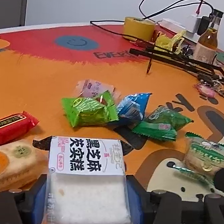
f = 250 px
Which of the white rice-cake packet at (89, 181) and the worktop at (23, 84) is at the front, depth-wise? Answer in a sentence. Looking at the white rice-cake packet at (89, 181) and the worktop at (23, 84), the camera sits closer to the white rice-cake packet.
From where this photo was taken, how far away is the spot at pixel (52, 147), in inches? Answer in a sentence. From the lens, the spot at pixel (52, 147) is about 5.7 in away.
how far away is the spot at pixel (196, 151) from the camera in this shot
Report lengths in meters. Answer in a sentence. Along the camera's viewing axis, the spot at pixel (196, 151) is 0.247 m out.
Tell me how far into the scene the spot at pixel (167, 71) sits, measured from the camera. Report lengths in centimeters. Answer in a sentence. The camera is separated from the spot at pixel (167, 71) by 48.4 cm.
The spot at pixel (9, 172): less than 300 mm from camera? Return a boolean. True
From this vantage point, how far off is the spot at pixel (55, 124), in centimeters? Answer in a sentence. The range from the camera to the spot at pixel (55, 124) is 27.6 cm.
